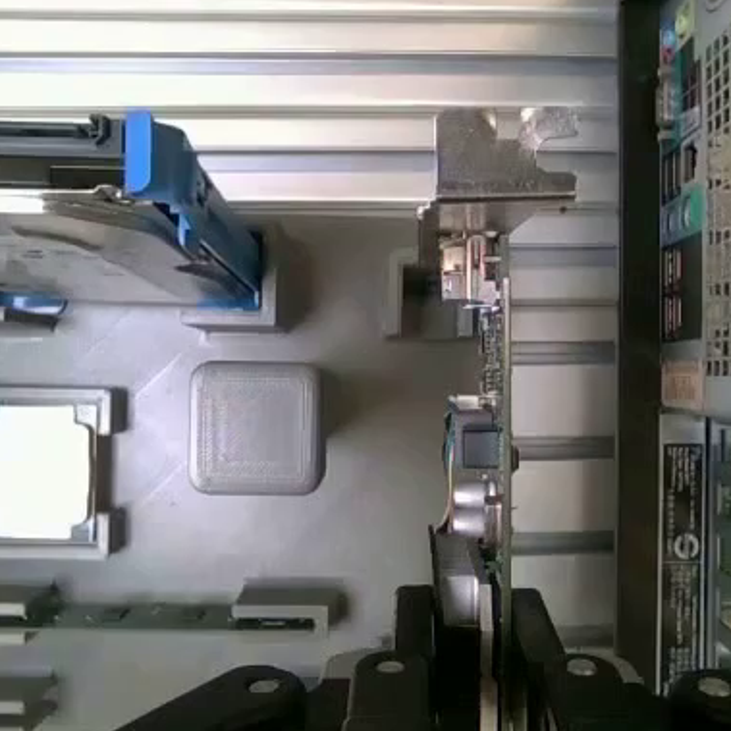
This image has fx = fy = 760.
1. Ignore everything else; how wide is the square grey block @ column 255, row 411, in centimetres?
2.8 centimetres
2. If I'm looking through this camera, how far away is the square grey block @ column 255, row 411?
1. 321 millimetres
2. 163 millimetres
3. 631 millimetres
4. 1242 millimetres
2
